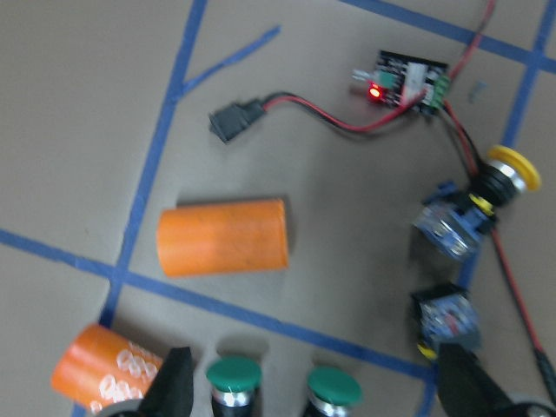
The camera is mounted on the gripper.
Of the two objects the black connector near [232, 119] and the green-capped button near [236, 373], the farther one from the fingertips is the black connector.
To line up with the gripper, the orange cylinder near [230, 236] should be shifted sideways, as seen in the image, to the right.
The vertical direction in the picture that takes the orange cylinder near [230, 236] to the green-capped button near [236, 373] is down.
